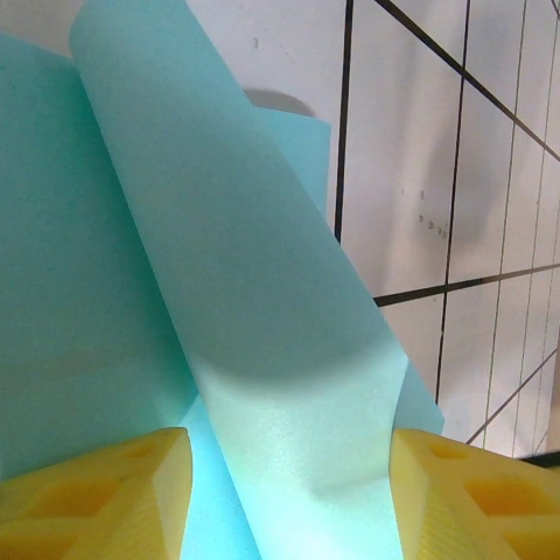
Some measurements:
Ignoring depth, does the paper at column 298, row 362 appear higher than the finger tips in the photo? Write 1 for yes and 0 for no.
1
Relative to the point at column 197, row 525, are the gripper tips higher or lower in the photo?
higher
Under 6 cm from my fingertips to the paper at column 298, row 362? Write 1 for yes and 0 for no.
1
